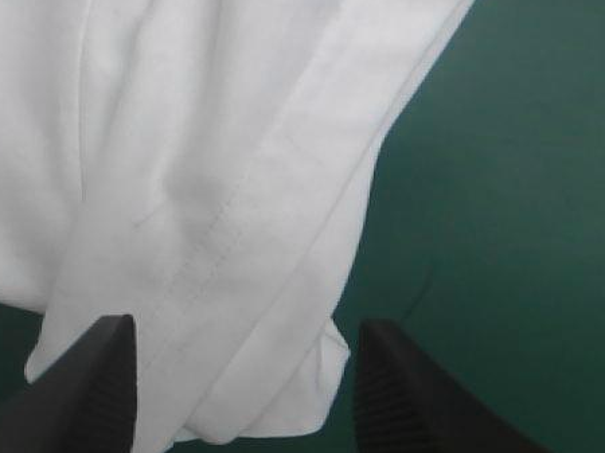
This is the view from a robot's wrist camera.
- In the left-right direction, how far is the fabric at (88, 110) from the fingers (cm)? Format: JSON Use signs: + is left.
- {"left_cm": 4.1}
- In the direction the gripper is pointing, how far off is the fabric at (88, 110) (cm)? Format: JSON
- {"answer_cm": 6.6}
